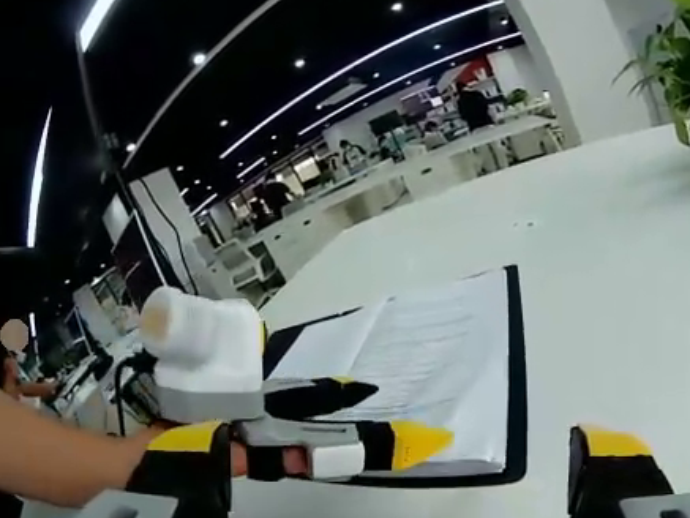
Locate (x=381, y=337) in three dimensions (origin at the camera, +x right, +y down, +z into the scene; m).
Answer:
(0.046, 0.100, 0.417)

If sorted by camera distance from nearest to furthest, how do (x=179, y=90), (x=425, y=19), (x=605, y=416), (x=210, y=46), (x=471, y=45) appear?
(x=605, y=416)
(x=210, y=46)
(x=179, y=90)
(x=425, y=19)
(x=471, y=45)

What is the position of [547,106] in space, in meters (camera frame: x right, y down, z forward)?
(2.935, -2.412, 3.998)

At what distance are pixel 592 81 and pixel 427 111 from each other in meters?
3.206

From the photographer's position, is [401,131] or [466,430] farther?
[401,131]

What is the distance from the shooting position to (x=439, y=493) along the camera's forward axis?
187mm

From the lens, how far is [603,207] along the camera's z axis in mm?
425

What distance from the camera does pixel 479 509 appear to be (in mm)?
159

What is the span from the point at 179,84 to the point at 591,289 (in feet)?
12.496

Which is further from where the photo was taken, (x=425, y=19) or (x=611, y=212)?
(x=425, y=19)

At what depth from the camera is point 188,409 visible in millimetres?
155

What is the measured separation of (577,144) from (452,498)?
2912 millimetres

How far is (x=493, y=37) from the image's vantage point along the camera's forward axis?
5.163 meters

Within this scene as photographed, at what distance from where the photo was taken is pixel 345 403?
255 millimetres

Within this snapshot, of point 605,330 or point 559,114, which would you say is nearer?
point 605,330

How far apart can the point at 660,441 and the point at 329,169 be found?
5982mm

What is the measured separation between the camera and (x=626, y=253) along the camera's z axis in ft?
0.977

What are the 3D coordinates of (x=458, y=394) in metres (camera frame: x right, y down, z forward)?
(0.095, 0.115, 0.255)

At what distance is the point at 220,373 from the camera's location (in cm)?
16.2

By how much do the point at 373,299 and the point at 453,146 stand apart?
2.616 m

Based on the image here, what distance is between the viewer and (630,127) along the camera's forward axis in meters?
1.796

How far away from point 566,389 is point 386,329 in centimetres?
25.3

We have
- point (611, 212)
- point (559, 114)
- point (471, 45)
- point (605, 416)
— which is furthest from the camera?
point (471, 45)
